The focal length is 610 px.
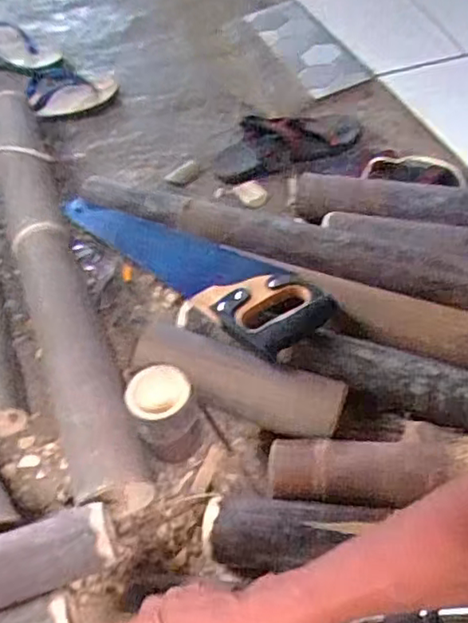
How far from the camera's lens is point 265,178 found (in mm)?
992

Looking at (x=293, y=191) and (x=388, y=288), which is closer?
(x=388, y=288)

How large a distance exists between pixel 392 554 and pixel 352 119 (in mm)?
831

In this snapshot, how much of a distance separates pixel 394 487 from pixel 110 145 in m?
0.818

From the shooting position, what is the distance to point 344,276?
753 millimetres

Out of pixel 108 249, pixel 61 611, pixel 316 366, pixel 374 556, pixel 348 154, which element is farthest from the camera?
pixel 348 154

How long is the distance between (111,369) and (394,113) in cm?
69.0

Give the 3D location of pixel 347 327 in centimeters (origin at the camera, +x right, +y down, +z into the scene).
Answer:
(13.1, 1.8, 70.6)

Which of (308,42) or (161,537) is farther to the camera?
(308,42)

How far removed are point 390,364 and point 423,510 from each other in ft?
1.005

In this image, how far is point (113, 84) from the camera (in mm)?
1229

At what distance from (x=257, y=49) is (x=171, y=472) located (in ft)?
3.004

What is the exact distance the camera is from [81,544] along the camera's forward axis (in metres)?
0.545

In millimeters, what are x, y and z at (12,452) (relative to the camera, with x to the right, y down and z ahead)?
(-262, 166, 713)

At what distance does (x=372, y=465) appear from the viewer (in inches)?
22.55

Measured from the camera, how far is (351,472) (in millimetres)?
574

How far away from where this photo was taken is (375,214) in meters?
0.832

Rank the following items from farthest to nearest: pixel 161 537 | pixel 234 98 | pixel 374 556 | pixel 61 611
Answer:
pixel 234 98
pixel 161 537
pixel 61 611
pixel 374 556

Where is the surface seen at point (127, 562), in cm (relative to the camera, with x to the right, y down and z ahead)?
(-11.0, 25.8, 62.1)

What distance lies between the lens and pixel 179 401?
2.103ft

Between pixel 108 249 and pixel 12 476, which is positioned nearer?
pixel 12 476

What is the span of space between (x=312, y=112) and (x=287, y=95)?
0.276ft

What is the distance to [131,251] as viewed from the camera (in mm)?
862
